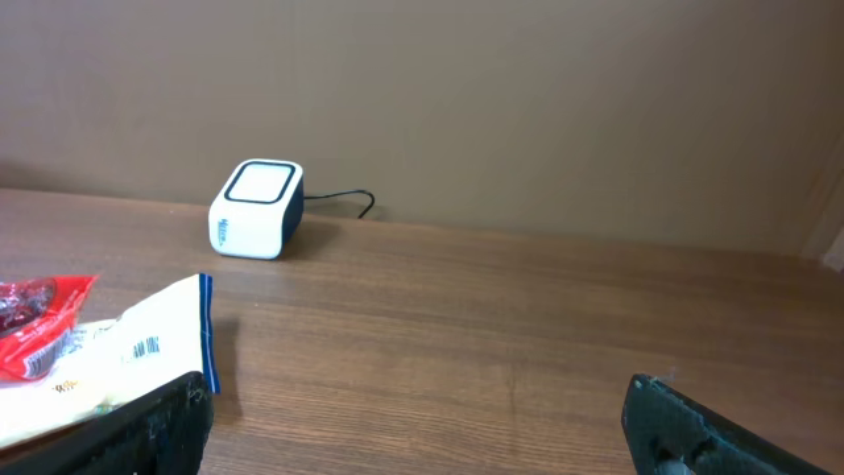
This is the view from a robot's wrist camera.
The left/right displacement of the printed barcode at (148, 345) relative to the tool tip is 194 millimeters to the left.
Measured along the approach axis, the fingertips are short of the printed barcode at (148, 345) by 170 millimeters.
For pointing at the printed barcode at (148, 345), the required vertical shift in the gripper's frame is down.
